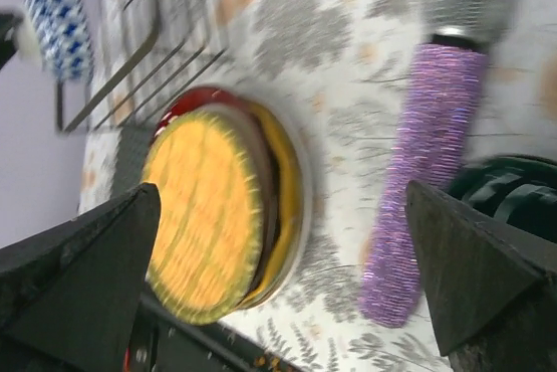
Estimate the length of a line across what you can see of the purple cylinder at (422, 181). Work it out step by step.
True size: about 18.0 cm
Opposite edges: (389, 326), (453, 48)
Apparent size = sqrt((453 - 389)^2 + (326 - 48)^2) = 285 px
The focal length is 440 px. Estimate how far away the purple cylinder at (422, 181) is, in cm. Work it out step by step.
Depth = focal length * true size / apparent size = 440 * 18.0 / 285 = 27.8 cm
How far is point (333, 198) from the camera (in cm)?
36.0
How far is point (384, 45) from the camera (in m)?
0.34
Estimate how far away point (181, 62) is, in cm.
55.2
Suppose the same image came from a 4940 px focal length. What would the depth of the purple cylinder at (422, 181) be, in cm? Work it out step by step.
Depth = focal length * true size / apparent size = 4940 * 18.0 / 285 = 312.0 cm
